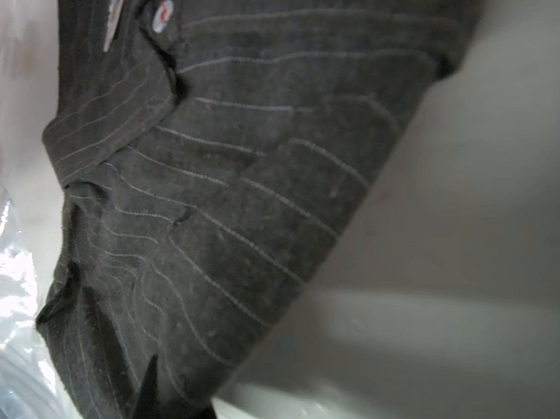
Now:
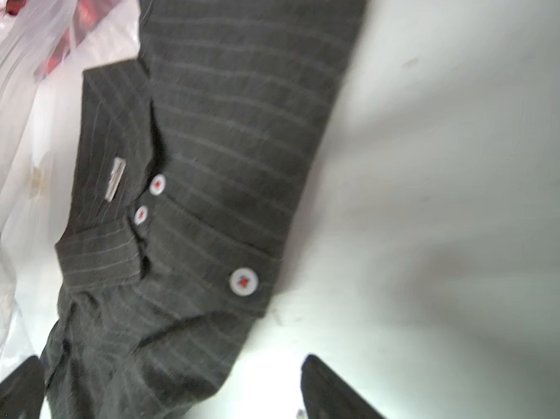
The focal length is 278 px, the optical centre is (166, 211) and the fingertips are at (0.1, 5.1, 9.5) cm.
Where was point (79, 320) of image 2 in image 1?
[84, 233]
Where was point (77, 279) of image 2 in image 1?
[73, 164]
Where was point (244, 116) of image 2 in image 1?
out of view
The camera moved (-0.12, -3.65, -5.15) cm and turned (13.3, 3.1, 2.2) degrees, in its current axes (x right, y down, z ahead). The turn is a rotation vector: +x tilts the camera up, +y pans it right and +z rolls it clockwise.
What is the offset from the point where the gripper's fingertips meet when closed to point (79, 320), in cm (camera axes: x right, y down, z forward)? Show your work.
Match in image 1: (84, 233)
Lens distortion: small, but non-square pixels can throw off triangulation
Estimated depth ≈ 23.8 cm
Right of the camera ≈ -7.5 cm
Down from the camera ≈ 8.7 cm
Offset = (right, down, depth) - fingertips = (-7.5, 8.7, 23.8) - (0.1, 5.1, 9.5) = (-7.6, 3.6, 14.3) cm
Would closing now pinch that exact spot? no
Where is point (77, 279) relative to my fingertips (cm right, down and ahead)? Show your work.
Match in image 1: (73, 164)
Lens distortion: small, but non-square pixels can throw off triangulation
Estimated depth ≈ 23.3 cm
Right of the camera ≈ -7.5 cm
Down from the camera ≈ 5.3 cm
Offset = (right, down, depth) - fingertips = (-7.5, 5.3, 23.3) - (0.1, 5.1, 9.5) = (-7.6, 0.2, 13.8) cm
Would closing now pinch that exact spot? no
